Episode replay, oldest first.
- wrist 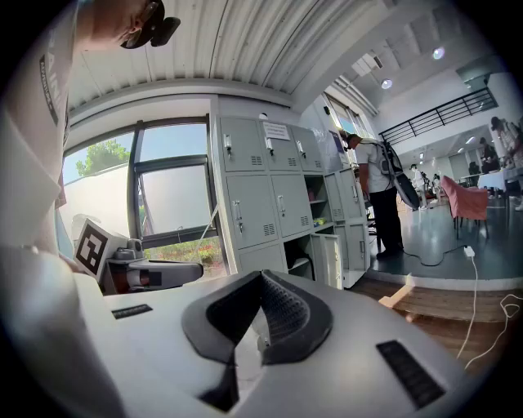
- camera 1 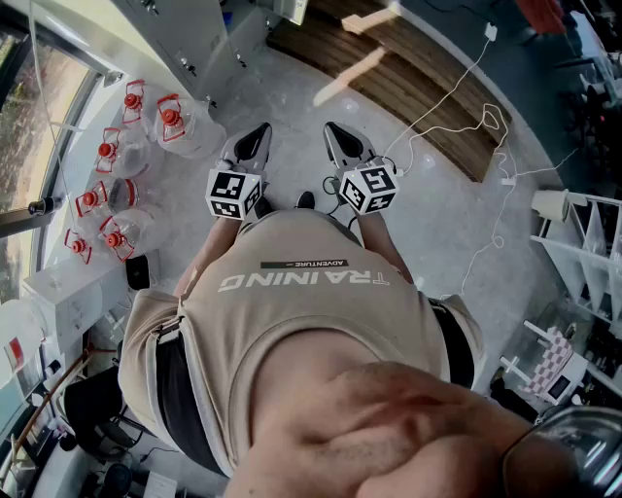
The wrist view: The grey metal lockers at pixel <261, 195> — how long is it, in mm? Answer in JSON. {"value_mm": 416}
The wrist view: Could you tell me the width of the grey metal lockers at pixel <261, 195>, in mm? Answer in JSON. {"value_mm": 246}
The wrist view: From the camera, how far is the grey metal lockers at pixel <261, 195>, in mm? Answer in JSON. {"value_mm": 755}
